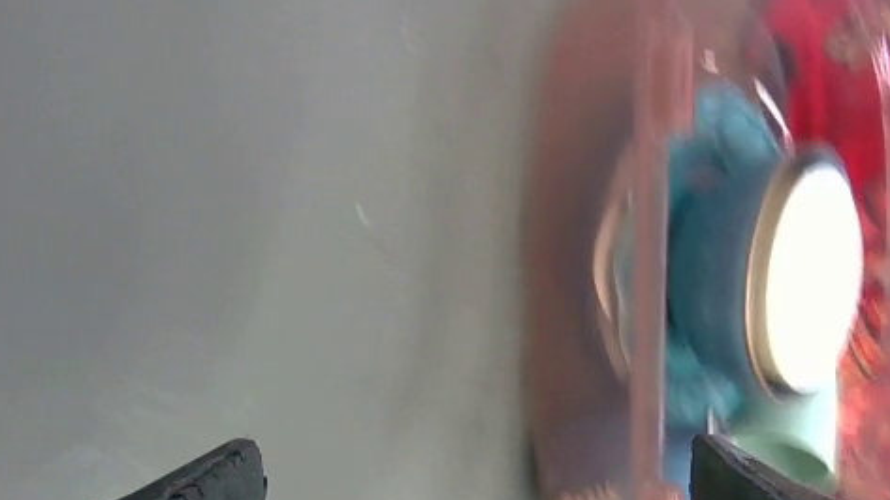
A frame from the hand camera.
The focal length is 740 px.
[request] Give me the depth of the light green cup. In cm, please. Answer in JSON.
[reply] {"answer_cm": 46.8}
